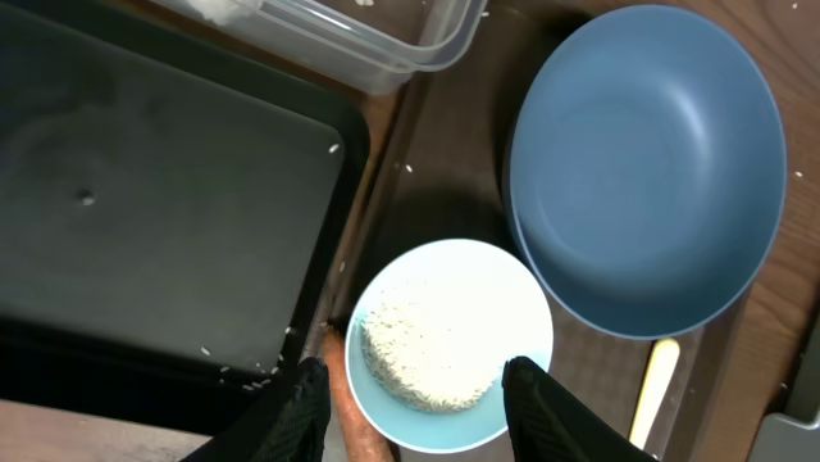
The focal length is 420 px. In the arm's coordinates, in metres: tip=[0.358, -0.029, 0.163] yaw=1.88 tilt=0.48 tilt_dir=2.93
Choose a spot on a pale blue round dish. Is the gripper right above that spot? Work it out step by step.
Pale blue round dish: pixel (645, 193)
Where the gripper would land: (342, 275)
Offset right in the picture ≈ 0.222 m
Offset up in the picture ≈ 0.055 m
Picture right, in the arm's axes = (cos(yaw), sin(yaw)) = (cos(1.88), sin(1.88)) = (-0.304, 0.953)
Picture up, in the arm's axes = (-sin(yaw), cos(yaw)) = (-0.953, -0.304)
Move = offset right × picture right + offset up × picture up = 0.222 × (-0.304, 0.953) + 0.055 × (-0.953, -0.304) = (-0.120, 0.195) m
New position = tip + move = (0.358, -0.029) + (-0.120, 0.195) = (0.238, 0.166) m
Distance to move = √((-0.120)² + 0.195²) = 0.229 m
Lined up (within 0.02 m)? 0.229 ≥ 0.02, so no
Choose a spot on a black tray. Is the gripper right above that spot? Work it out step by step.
Black tray: pixel (177, 180)
Where the gripper would land: (342, 275)
Offset right in the picture ≈ -0.092 m
Offset up in the picture ≈ 0.056 m
Picture right, in the arm's axes = (cos(yaw), sin(yaw)) = (cos(1.88), sin(1.88)) = (-0.304, 0.953)
Picture up, in the arm's axes = (-sin(yaw), cos(yaw)) = (-0.953, -0.304)
Move = offset right × picture right + offset up × picture up = -0.092 × (-0.304, 0.953) + 0.056 × (-0.953, -0.304) = (-0.025, -0.105) m
New position = tip + move = (0.358, -0.029) + (-0.025, -0.105) = (0.333, -0.134) m
Distance to move = √((-0.025)² + (-0.105)²) = 0.108 m
Lined up (within 0.02 m)? 0.108 ≥ 0.02, so no
